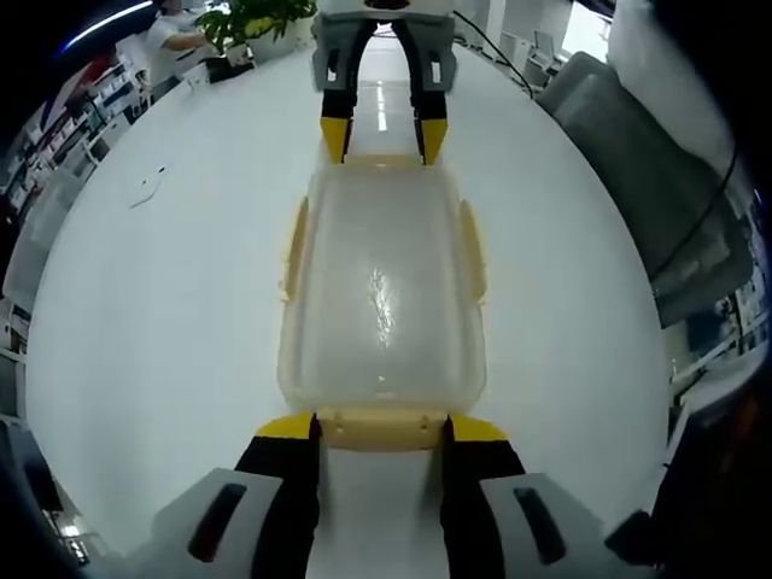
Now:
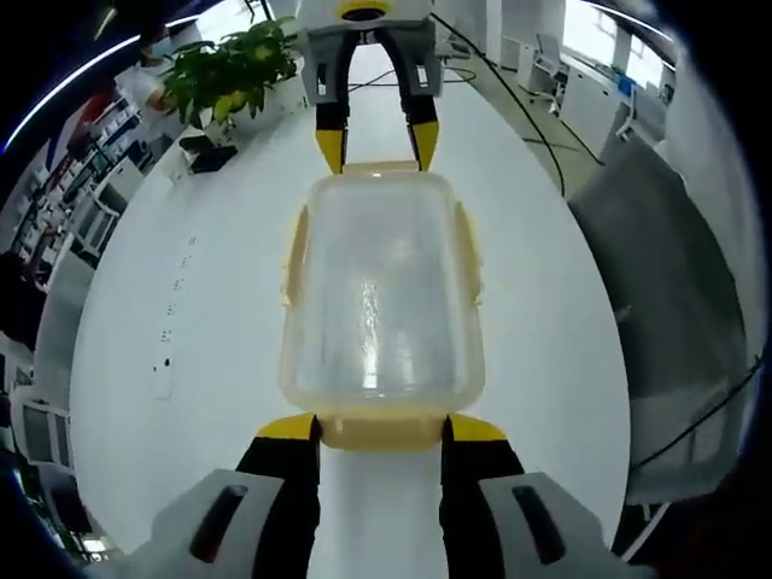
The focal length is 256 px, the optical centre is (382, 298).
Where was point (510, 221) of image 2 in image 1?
[484, 90]
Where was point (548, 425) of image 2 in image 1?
[545, 183]
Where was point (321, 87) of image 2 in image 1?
moved
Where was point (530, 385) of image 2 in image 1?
[516, 153]
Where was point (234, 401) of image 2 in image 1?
[226, 163]
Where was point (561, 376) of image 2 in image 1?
[544, 159]
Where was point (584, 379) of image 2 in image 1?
[567, 170]
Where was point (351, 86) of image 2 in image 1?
hidden
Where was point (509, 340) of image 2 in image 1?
[490, 128]
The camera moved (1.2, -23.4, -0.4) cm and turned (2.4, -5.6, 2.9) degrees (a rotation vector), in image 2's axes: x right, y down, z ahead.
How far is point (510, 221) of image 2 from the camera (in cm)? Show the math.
In image 1: (484, 90)
Lens distortion: too large to triangulate
Depth by eye ≈ 28.5 cm
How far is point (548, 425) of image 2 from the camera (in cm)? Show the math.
In image 1: (545, 183)
Lens distortion: too large to triangulate
Depth by eye ≈ 18.5 cm
